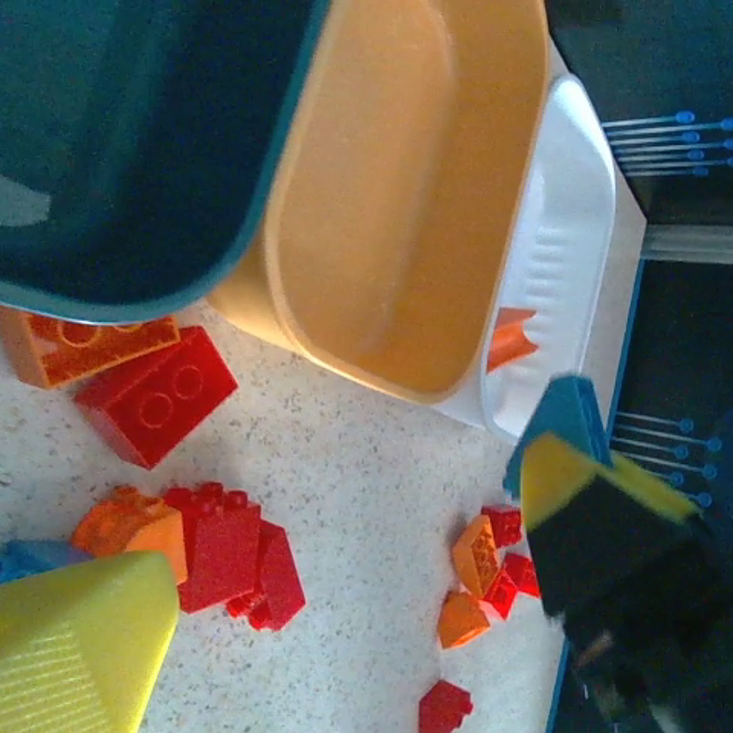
A vertical line sweeps across the photo from left to right. Which does it reach last, the orange brick at column 464, row 622 or the orange lego at column 129, row 523?
The orange brick.
To crop the orange brick at column 464, row 622 out of this picture while leaving the blue lego at column 23, row 558 in, which edge, right or left, should the crop come from?
Right.
With only the camera's flash as light, would the orange brick at column 464, row 622 receive more flash light than the blue lego at column 23, row 558?
No.
Suppose a sheet of paper hides the photo's right half. Would most of the blue lego at column 23, row 558 be hidden?
No.
